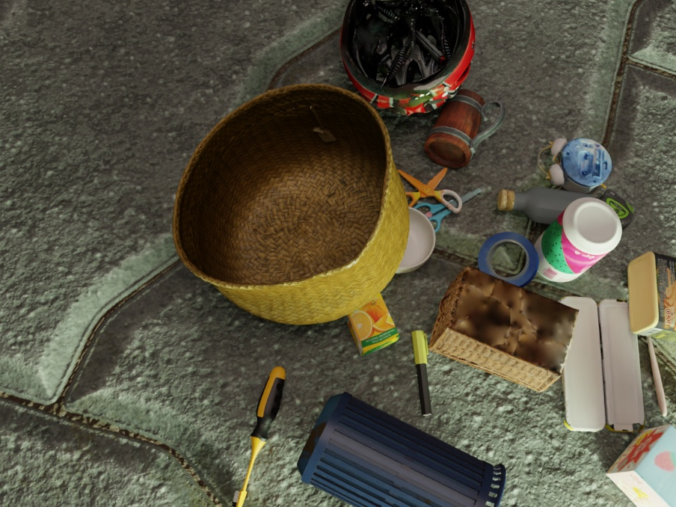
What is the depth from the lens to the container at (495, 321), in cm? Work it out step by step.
Edges: (439, 304), (567, 353)
Real size parallel to the image plane ~ 20.1 cm
Apparent size = sqrt((567 - 439)**2 + (353 - 304)**2) = 137 px
Focal length ~ 690 px
Depth = focal length * real size / apparent size = 690 * 20.1 / 137 = 101.2 cm
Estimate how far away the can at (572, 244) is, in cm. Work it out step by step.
Edges: (537, 274), (615, 211)
Real size parallel to the image plane ~ 15.1 cm
Apparent size = sqrt((615 - 537)**2 + (274 - 211)**2) = 100 px
Depth = focal length * real size / apparent size = 690 * 15.1 / 100 = 104.2 cm
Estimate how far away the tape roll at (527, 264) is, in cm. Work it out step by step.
Edges: (481, 245), (537, 269)
Real size parallel to the image plane ~ 9.5 cm
Apparent size = sqrt((537 - 481)**2 + (269 - 245)**2) = 61 px
Depth = focal length * real size / apparent size = 690 * 9.5 / 61 = 107.5 cm
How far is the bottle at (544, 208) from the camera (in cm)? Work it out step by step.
Edges: (497, 208), (591, 196)
Real size parallel to the image plane ~ 15.6 cm
Apparent size = sqrt((591 - 497)**2 + (208 - 196)**2) = 95 px
Depth = focal length * real size / apparent size = 690 * 15.6 / 95 = 113.3 cm
